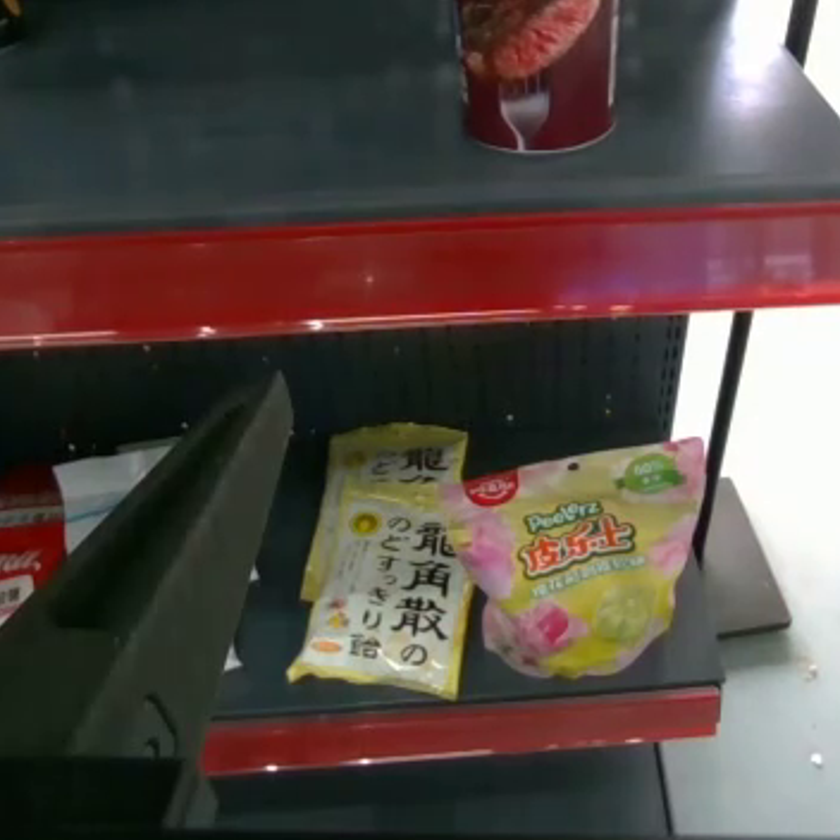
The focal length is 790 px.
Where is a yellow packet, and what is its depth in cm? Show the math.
Location: (394, 597)
Opposite edges: (328, 580), (468, 599)
Apparent size = √((468 − 328)² + (599 − 580)²) = 141 px
True size ≈ 11.7 cm
Distance from the camera = focal length × true size / apparent size = 790 × 11.7 / 141 = 65.6 cm
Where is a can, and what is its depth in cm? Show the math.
Location: (538, 44)
Opposite edges: (461, 75), (614, 75)
Apparent size = 614 − 461 = 153 px
True size ≈ 6.1 cm
Distance from the camera = focal length × true size / apparent size = 790 × 6.1 / 153 = 31.5 cm
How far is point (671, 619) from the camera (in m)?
0.657
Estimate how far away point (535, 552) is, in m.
0.541
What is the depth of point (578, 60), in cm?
30.2
